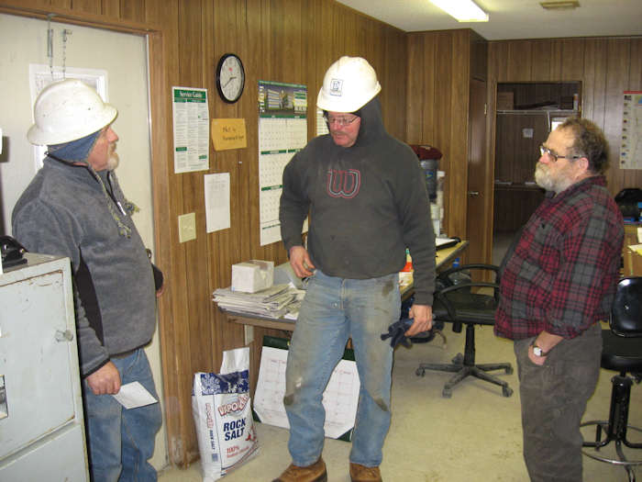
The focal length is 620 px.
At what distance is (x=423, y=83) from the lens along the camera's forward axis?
5.40 metres

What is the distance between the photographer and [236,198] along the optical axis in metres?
3.04

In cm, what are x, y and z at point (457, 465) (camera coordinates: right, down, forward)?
(64, 105, 290)

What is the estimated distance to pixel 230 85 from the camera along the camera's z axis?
2883 mm

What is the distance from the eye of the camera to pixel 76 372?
157cm

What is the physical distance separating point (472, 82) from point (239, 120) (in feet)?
10.6

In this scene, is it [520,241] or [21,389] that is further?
[520,241]

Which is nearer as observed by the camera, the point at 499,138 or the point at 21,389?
the point at 21,389

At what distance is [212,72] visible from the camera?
2.79 metres

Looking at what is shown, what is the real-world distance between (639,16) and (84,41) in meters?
4.26

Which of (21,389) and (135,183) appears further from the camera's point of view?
(135,183)

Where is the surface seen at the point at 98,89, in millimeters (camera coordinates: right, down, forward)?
(-839, -571, 2332)

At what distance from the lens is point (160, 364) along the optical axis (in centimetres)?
273

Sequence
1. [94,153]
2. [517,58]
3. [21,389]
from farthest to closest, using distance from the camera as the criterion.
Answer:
1. [517,58]
2. [94,153]
3. [21,389]

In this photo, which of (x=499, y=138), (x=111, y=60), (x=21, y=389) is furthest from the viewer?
(x=499, y=138)

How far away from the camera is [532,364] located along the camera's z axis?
2.10 meters

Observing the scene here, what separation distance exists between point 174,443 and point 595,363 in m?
1.82

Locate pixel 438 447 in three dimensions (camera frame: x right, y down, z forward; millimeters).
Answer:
(584, 1022, 3062)

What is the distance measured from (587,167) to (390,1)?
2.41 meters

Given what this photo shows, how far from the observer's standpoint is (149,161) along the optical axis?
2.58 meters

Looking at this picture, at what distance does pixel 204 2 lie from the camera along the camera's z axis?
2689mm

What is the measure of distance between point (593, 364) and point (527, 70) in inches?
178

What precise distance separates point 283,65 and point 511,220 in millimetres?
6490
